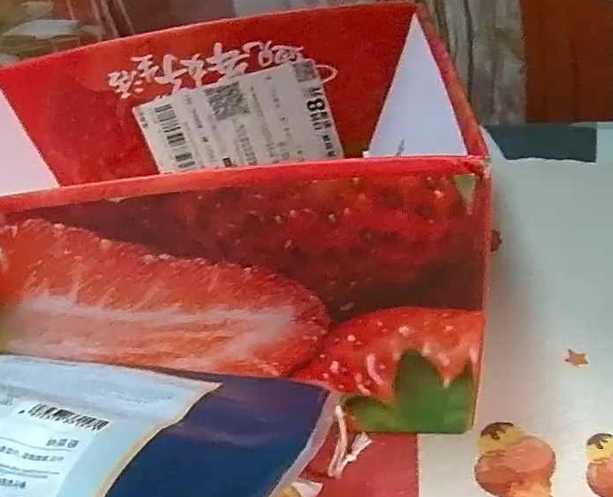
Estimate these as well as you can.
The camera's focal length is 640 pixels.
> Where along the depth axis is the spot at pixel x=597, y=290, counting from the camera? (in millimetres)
346 millimetres
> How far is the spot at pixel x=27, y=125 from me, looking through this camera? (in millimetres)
454 millimetres
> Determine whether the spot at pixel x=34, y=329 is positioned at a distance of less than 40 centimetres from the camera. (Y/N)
Y
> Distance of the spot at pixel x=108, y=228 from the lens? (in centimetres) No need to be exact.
23 centimetres
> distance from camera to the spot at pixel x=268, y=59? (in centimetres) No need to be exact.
41 centimetres
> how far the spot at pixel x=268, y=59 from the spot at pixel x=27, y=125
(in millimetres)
187 millimetres
